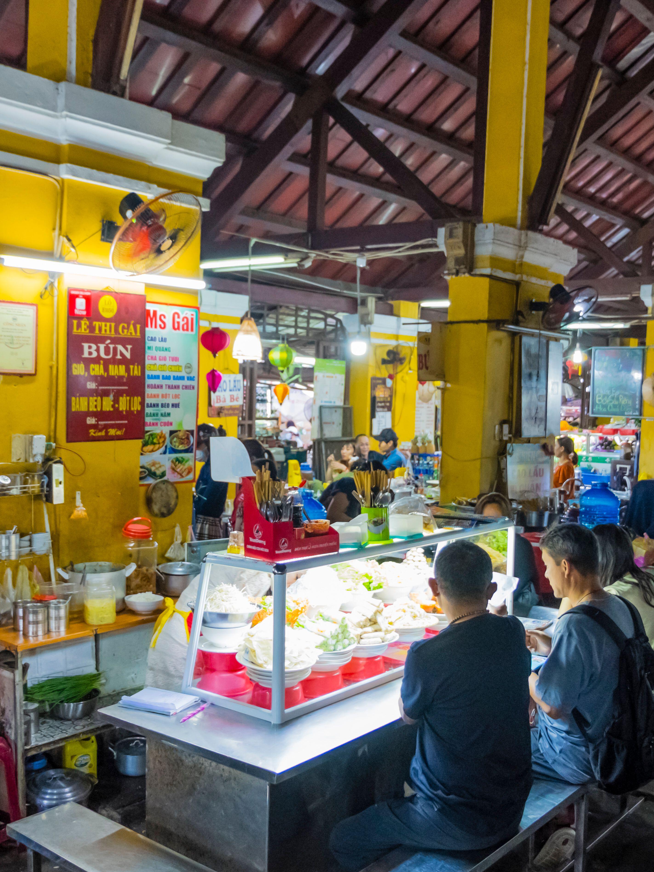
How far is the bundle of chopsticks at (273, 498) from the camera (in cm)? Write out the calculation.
Endpoints: (262, 468), (274, 522)
Real span ≈ 27.5 cm
Span in pixels = √((274 - 262)² + (522 - 468)²) = 55 px
Focal length ≈ 830 px
Depth = focal length · real span / span in pixels = 830 · 27.5 / 55 = 415.0 cm
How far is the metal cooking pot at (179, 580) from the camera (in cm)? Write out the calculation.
Endpoints: (156, 570), (201, 570)
Real span ≈ 28.5 cm
Span in pixels = 201 - 156 = 45 px
Depth = focal length · real span / span in pixels = 830 · 28.5 / 45 = 525.7 cm
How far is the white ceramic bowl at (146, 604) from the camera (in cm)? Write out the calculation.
Endpoints: (125, 605), (163, 600)
Real span ≈ 23.0 cm
Span in pixels = √((163 - 125)² + (605 - 600)²) = 38 px
Depth = focal length · real span / span in pixels = 830 · 23.0 / 38 = 502.4 cm
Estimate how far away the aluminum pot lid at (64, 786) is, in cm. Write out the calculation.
Endpoints: (27, 793), (94, 781)
Real span ≈ 36.3 cm
Span in pixels = √((94 - 27)² + (793 - 781)²) = 68 px
Depth = focal length · real span / span in pixels = 830 · 36.3 / 68 = 443.1 cm
